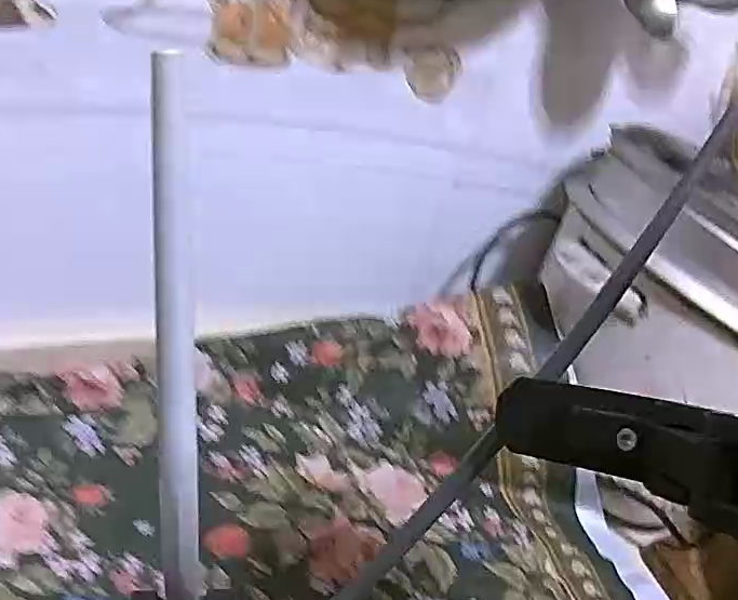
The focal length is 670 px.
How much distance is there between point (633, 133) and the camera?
493mm

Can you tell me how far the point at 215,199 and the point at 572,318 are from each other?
26.9 cm

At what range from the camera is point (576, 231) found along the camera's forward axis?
0.51 meters

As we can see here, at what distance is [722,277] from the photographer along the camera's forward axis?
0.42m

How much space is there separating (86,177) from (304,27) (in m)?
0.17

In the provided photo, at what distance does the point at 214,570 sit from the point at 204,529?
3.1 cm

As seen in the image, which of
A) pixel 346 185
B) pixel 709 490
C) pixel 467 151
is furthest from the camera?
pixel 467 151

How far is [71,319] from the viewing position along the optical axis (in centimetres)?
42.4

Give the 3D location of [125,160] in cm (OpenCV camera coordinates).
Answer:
(-14.5, -9.1, 38.9)

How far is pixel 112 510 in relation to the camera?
1.172 ft

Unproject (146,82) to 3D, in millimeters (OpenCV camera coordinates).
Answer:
(-124, -135, 369)

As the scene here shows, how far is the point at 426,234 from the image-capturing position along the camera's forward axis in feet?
1.81

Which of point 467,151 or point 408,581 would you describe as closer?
point 408,581

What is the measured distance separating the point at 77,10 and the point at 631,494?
1.648 ft

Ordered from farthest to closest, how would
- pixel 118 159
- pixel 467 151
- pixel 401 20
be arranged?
pixel 467 151 → pixel 401 20 → pixel 118 159

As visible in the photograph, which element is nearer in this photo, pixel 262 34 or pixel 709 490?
pixel 709 490

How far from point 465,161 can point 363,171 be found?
0.309 feet

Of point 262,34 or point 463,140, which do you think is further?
point 463,140

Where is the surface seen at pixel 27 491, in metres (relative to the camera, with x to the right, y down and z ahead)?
(-0.203, 0.111, 0.346)

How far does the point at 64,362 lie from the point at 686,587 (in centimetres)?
51.0

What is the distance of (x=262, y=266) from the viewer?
19.09 inches

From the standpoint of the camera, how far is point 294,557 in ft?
1.23

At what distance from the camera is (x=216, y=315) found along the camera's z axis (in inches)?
19.16
